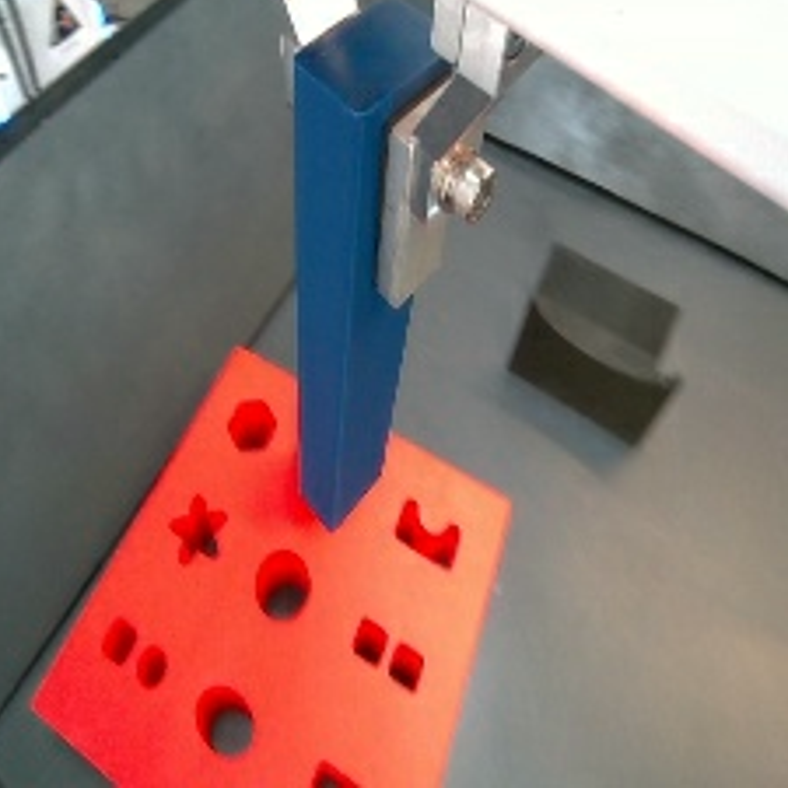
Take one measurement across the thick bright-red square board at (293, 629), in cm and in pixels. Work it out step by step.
Actual size ≈ 23.0 cm
Opposite edges: (128, 537), (455, 720)
Size in the image = √((455 - 128)² + (720 - 537)²) = 375 px
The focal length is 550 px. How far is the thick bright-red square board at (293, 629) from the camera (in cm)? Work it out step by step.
Distance from the camera = focal length · actual size / size in the image = 550 · 23.0 / 375 = 33.7 cm
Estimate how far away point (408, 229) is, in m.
0.130
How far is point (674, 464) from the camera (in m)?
0.459
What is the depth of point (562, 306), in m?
0.528
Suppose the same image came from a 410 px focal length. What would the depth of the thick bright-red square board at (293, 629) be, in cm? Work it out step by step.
Distance from the camera = focal length · actual size / size in the image = 410 · 23.0 / 375 = 25.1 cm
